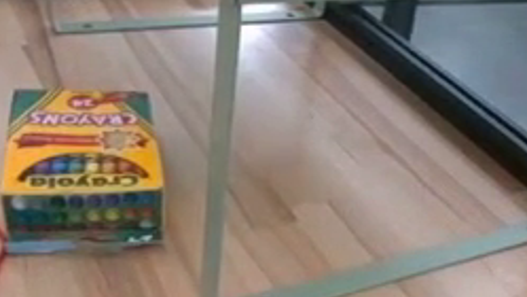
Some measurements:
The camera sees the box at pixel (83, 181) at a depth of 13 inches.
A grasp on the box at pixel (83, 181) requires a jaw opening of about 3 inches.
